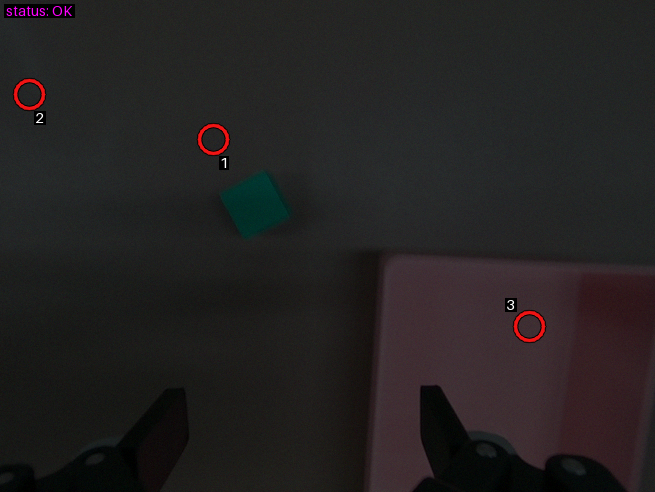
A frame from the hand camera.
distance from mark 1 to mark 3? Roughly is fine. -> 389 millimetres.
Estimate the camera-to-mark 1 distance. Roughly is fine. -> 397 millimetres.
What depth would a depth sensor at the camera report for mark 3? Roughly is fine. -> 430 millimetres.
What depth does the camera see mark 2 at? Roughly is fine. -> 389 millimetres.
